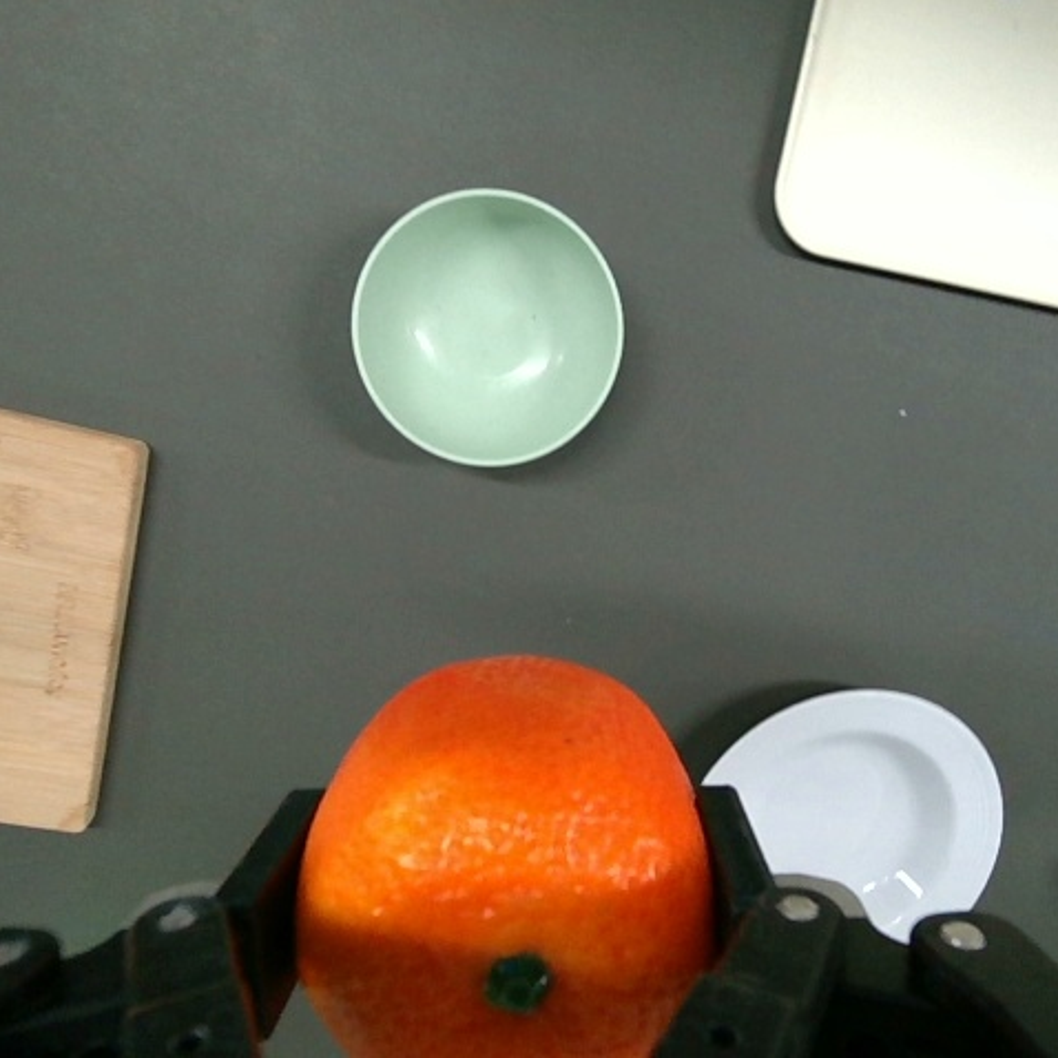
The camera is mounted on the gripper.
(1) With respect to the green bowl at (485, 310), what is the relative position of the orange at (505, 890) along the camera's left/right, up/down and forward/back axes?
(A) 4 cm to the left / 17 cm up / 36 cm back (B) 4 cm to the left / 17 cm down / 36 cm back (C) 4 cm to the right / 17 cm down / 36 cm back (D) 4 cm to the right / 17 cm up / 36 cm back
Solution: (C) 4 cm to the right / 17 cm down / 36 cm back
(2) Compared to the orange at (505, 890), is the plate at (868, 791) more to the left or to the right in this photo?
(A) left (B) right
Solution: (B) right
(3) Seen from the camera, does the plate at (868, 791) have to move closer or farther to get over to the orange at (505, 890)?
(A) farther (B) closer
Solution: (B) closer
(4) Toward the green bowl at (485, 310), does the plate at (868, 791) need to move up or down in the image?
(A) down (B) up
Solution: (B) up
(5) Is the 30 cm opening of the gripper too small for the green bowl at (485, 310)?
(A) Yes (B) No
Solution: (B) No
